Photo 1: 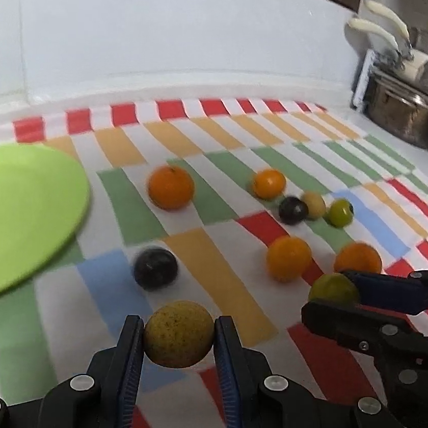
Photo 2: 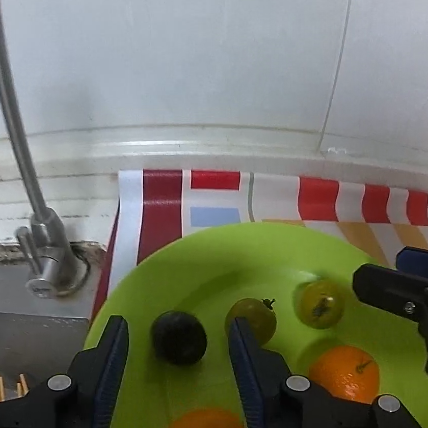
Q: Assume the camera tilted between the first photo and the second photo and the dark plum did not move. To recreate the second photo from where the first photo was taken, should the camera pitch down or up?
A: up
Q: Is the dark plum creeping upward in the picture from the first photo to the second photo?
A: no
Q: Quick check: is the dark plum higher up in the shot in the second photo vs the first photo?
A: no
